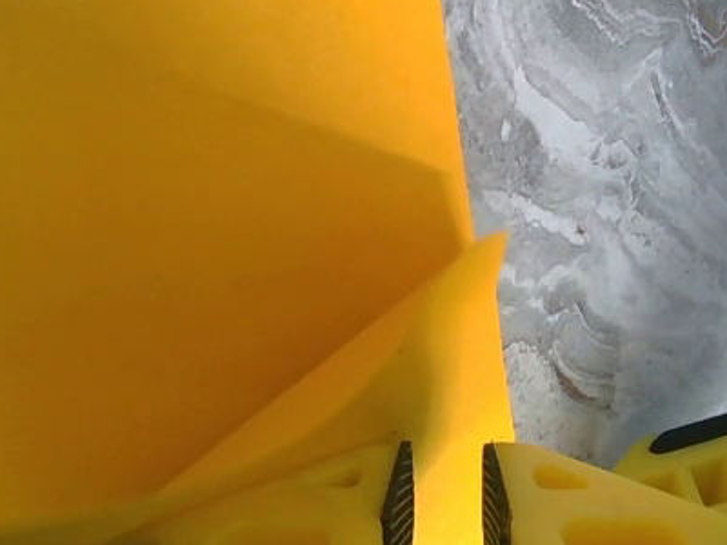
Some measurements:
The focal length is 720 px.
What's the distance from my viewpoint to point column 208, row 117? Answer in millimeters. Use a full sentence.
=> The depth of point column 208, row 117 is 65 mm.
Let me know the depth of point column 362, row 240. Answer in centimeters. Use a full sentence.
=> Looking through the camera, point column 362, row 240 is about 8.2 cm away.
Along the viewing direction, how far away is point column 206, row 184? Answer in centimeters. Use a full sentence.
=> The distance from the camera to point column 206, row 184 is 6.7 cm.
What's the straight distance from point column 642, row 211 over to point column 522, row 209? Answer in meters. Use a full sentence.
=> Point column 642, row 211 and point column 522, row 209 are 0.043 m apart.
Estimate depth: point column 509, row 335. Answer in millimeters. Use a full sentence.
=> Point column 509, row 335 lies at roughly 114 mm from the camera.
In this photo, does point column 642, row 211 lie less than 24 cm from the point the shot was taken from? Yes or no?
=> Yes.
